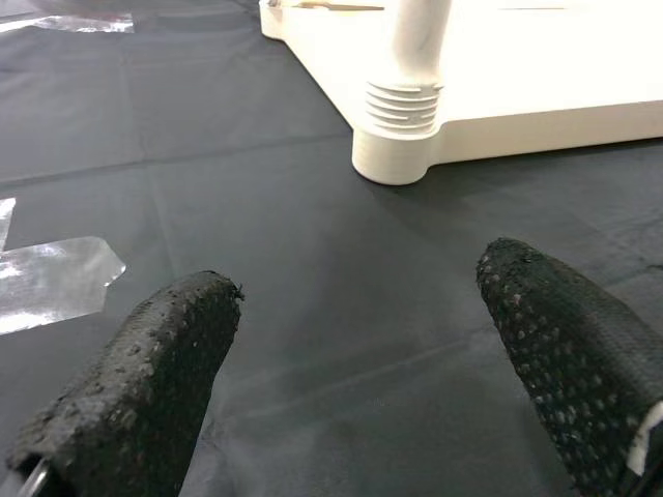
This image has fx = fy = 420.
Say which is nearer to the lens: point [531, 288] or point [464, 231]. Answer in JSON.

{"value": "point [531, 288]"}

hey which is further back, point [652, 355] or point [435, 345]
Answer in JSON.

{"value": "point [435, 345]"}

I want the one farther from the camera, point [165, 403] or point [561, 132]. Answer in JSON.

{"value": "point [561, 132]"}

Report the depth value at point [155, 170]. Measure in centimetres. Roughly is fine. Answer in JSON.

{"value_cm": 27}

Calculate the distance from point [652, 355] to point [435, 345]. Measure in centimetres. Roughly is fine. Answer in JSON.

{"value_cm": 12}

